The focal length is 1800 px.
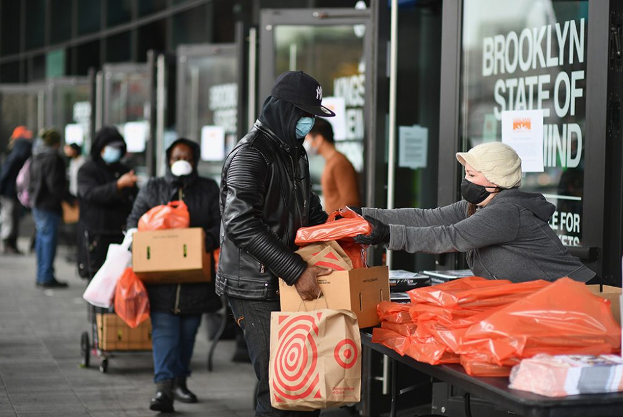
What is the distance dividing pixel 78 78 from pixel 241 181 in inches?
998

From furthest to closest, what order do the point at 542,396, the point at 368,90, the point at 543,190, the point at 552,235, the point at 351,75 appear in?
the point at 351,75
the point at 368,90
the point at 543,190
the point at 552,235
the point at 542,396

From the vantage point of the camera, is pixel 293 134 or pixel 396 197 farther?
pixel 396 197

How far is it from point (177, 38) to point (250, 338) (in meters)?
20.6

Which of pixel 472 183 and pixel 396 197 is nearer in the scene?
pixel 472 183

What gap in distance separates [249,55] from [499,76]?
456 cm

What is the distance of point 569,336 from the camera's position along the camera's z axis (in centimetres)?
596

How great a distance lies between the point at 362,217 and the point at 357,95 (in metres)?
7.71

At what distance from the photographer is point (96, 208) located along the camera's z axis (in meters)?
15.0

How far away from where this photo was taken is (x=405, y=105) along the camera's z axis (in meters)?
12.7

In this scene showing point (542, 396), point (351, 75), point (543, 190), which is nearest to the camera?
point (542, 396)

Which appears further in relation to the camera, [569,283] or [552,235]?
[552,235]

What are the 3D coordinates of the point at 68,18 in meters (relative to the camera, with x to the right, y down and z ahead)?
(-5.68, -4.43, 42.03)

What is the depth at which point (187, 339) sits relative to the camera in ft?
40.0

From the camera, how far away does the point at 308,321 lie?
6875 millimetres

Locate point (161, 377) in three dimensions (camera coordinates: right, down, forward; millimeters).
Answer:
(-983, 1103, 11766)

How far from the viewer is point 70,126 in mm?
34000

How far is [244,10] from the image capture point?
925 inches

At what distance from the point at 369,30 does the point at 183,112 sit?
23.8 ft

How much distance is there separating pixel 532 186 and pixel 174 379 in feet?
11.5

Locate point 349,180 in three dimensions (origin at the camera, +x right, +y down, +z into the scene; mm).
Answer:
(295, -220, 14109)

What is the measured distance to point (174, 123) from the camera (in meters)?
25.3

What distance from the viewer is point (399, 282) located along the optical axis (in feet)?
28.4
